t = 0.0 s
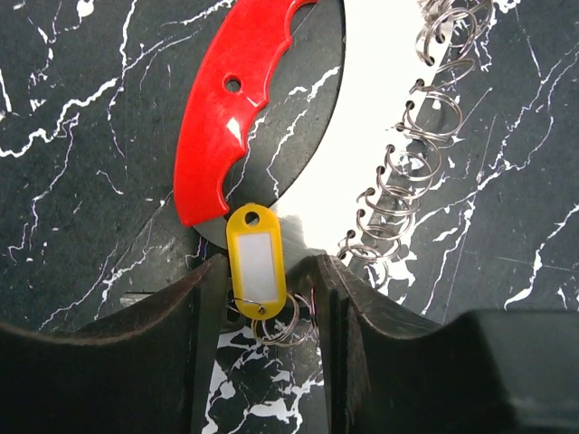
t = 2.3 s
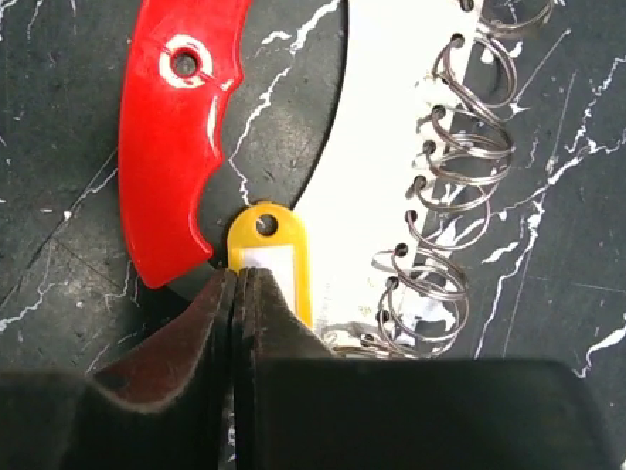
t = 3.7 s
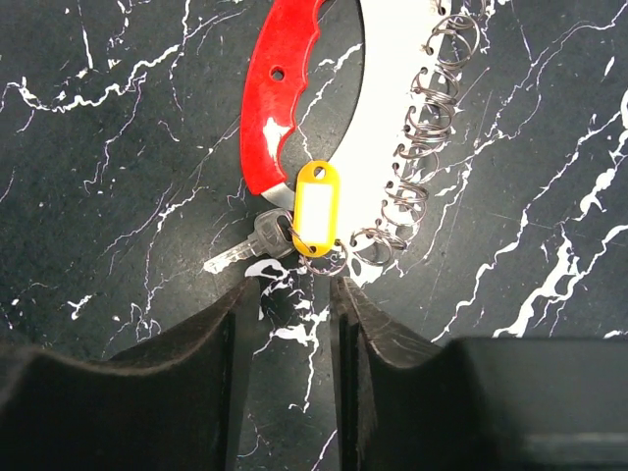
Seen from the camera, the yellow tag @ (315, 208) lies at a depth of 19.1 centimetres.
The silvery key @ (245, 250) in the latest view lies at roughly 20.2 centimetres from the camera.
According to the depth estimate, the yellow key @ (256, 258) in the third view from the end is 14.1 centimetres from the camera.
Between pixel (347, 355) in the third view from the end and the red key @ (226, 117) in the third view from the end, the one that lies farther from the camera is the red key @ (226, 117) in the third view from the end.
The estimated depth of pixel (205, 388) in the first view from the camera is 11.3 centimetres.
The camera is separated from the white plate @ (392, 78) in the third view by 19.5 centimetres.
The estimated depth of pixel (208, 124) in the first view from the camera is 14.1 centimetres.
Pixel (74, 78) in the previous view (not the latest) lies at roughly 13.7 centimetres from the camera.
